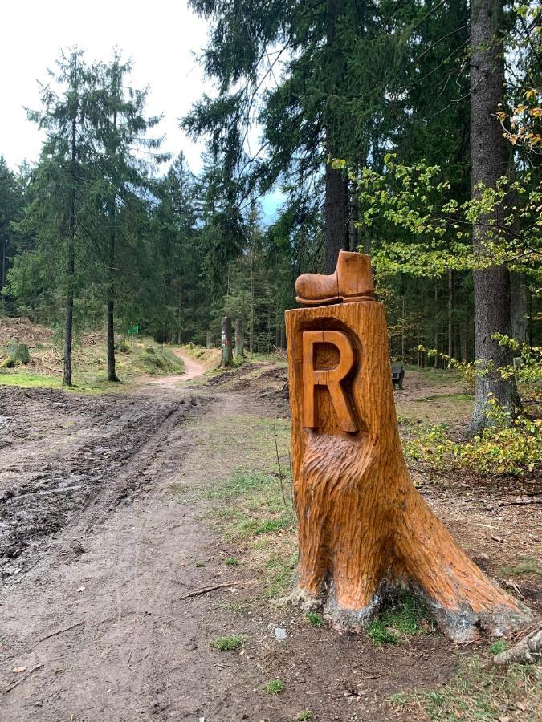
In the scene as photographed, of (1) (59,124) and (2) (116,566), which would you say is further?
(1) (59,124)

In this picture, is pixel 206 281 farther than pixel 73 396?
No

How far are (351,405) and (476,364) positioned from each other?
9.92 feet

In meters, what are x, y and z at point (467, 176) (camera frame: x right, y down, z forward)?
(3.96, -3.73, 8.99)

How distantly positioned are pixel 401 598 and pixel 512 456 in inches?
61.0

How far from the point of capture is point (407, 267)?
512cm

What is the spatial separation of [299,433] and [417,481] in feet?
10.0

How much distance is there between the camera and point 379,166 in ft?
27.2

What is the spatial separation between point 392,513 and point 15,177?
121ft

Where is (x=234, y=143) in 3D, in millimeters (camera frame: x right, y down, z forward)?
(-817, -4823, 9883)

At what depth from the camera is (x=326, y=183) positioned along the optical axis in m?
9.45

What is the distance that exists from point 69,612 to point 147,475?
10.8 ft

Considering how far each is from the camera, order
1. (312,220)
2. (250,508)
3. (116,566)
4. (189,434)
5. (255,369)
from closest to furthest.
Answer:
(116,566) → (250,508) → (189,434) → (312,220) → (255,369)

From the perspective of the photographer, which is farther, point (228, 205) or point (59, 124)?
point (59, 124)

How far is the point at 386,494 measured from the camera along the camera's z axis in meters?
2.91

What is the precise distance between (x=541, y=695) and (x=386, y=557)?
1055 millimetres

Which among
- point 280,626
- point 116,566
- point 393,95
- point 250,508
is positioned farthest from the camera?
point 393,95

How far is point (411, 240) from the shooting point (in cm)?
930

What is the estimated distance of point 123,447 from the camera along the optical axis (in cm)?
809

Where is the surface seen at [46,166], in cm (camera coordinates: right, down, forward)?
(-748, -650, 1491)

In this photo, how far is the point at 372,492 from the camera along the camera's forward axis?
9.49 ft

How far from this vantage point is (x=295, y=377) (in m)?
3.19

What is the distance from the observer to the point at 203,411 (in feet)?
40.0
